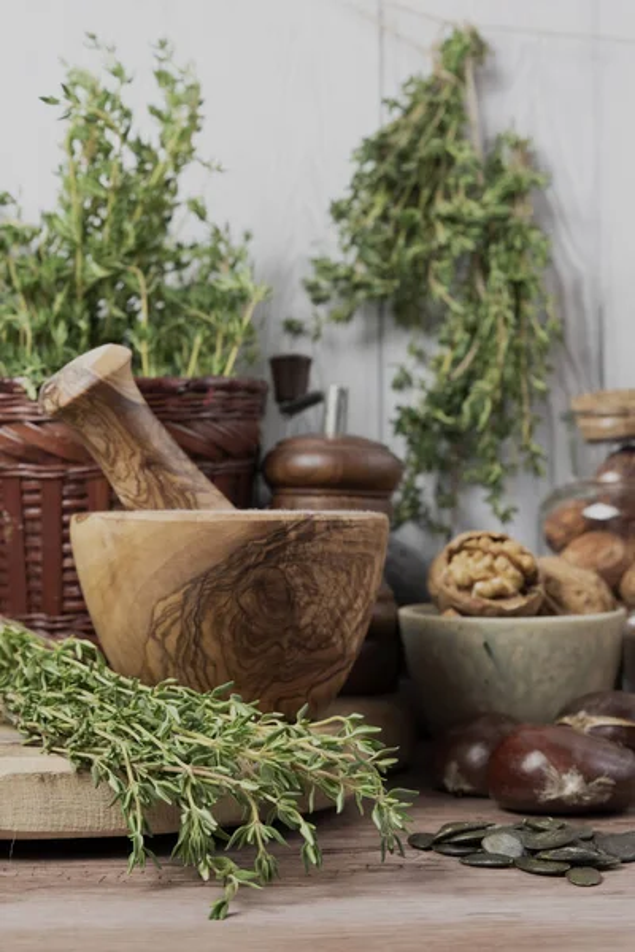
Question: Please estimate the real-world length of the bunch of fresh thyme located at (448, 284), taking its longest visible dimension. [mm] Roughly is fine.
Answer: about 232 mm

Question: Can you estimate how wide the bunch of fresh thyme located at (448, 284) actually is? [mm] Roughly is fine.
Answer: about 109 mm

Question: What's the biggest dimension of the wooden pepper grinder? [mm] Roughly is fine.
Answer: about 130 mm

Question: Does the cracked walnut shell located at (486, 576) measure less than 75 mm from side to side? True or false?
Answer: true

